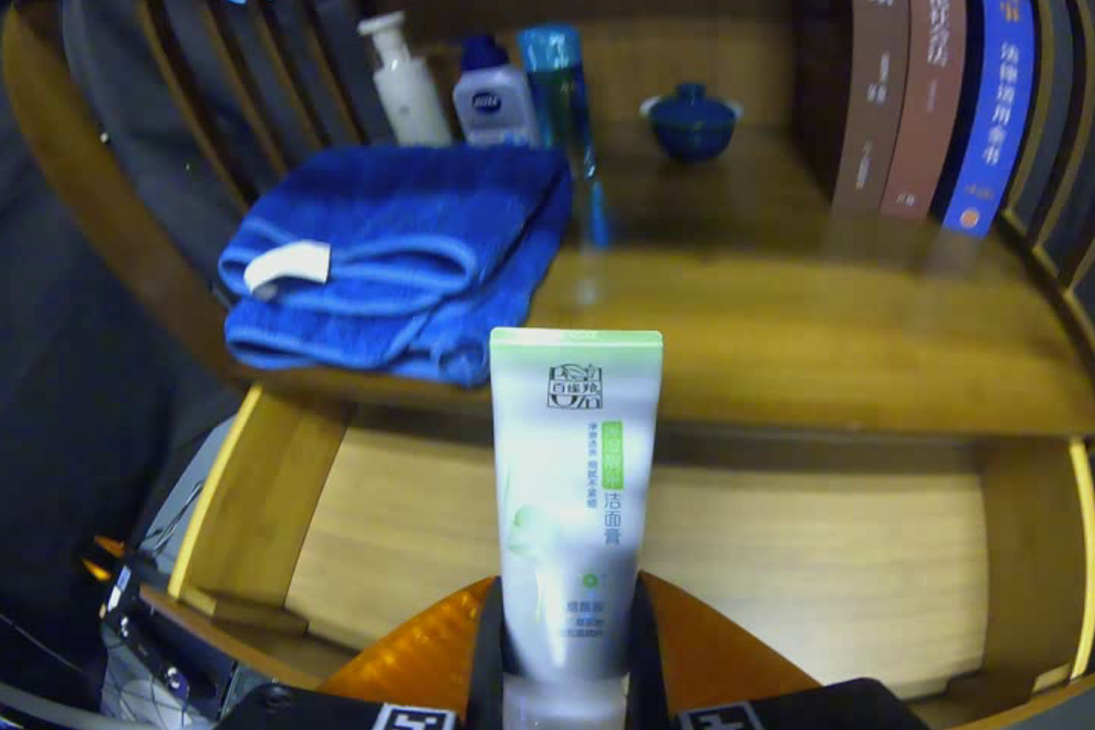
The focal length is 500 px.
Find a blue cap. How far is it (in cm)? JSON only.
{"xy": [549, 42], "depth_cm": 23.8}
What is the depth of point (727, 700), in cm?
6.8
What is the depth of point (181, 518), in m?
0.663
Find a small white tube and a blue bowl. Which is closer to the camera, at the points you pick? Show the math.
Small white tube: pixel (577, 378), depth ≈ 11.9 cm
Blue bowl: pixel (692, 118), depth ≈ 29.2 cm
Compare the depths: 11.9 < 29.2
Answer: small white tube
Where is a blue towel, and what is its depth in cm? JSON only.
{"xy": [433, 218], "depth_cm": 22.6}
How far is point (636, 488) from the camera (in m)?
0.121
